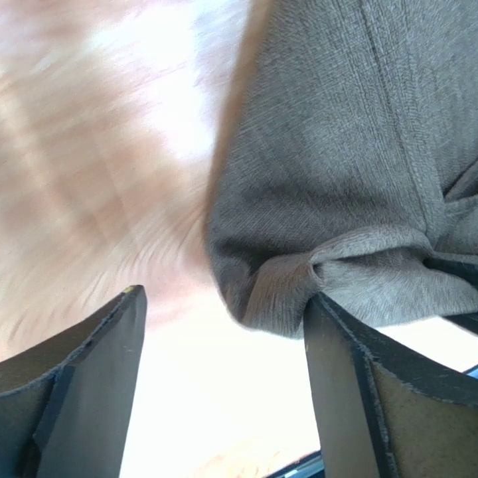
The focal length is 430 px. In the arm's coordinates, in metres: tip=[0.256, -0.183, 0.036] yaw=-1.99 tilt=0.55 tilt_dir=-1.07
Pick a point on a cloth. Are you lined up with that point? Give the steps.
Cloth: pixel (440, 137)
Going straight down, the gripper lands at: (198, 257)
Offset right in the image ≈ 0.110 m
Offset up in the image ≈ 0.043 m
Image right, in the arm's axes = (cos(yaw), sin(yaw)) = (cos(-1.99), sin(-1.99)) = (-0.407, -0.913)
Image up, in the arm's axes = (-sin(yaw), cos(yaw)) = (0.913, -0.407)
Move = offset right × image right + offset up × image up = 0.110 × (-0.407, -0.913) + 0.043 × (0.913, -0.407) = (-0.006, -0.118) m
New position = tip + move = (0.256, -0.183) + (-0.006, -0.118) = (0.250, -0.301) m
Length of the move = √((-0.006)² + (-0.118)²) = 0.118 m
Lined up (within 0.02 m)? 0.118 ≥ 0.02, so no
